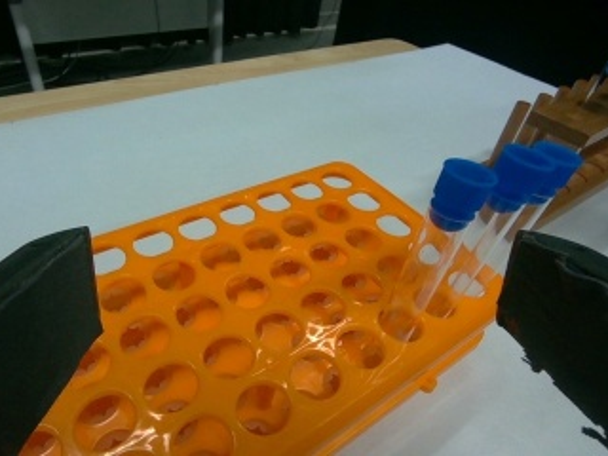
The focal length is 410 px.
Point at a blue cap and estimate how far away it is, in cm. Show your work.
Pixel: (466, 181)
Edges: (442, 229), (475, 162)
Apparent size = sqrt((475 - 442)^2 + (229 - 162)^2) = 75 px
Physical size: about 2.3 cm
Distance = focal length * physical size / apparent size = 410 * 2.3 / 75 = 12.6 cm
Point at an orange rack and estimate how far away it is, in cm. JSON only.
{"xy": [242, 363], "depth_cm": 15.2}
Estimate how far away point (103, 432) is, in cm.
13.2
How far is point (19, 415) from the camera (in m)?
0.06
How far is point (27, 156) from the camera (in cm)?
31.2
